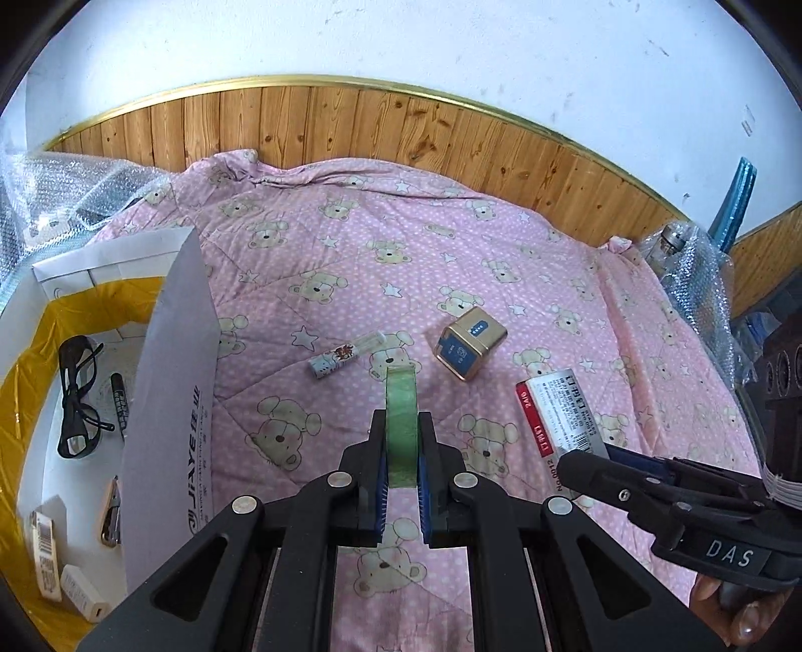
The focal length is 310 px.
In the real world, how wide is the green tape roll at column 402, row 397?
0.4 inches
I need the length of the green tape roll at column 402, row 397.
1.7 inches
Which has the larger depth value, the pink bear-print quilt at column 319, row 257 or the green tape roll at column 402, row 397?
the pink bear-print quilt
